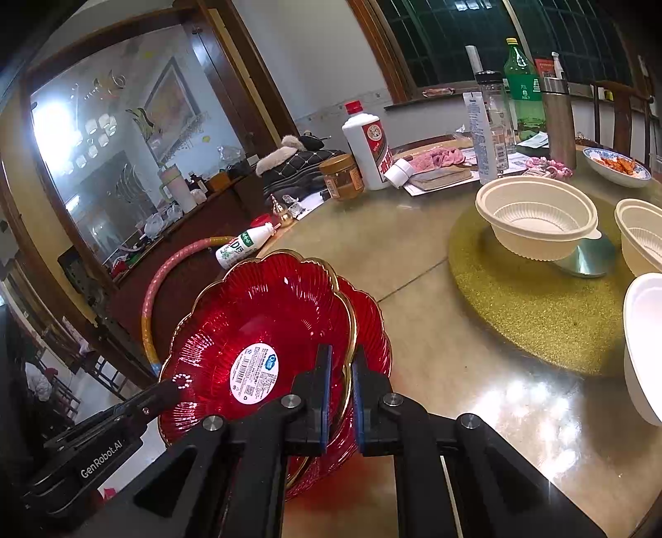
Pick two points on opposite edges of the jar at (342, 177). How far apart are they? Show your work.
Actual span ≈ 7.0 cm
Edges: (325, 184), (359, 171)
Span in the image = √((359 − 325)² + (184 − 171)²) = 36 px
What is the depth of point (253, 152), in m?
1.48
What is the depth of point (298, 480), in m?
0.09
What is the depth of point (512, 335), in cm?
17.1
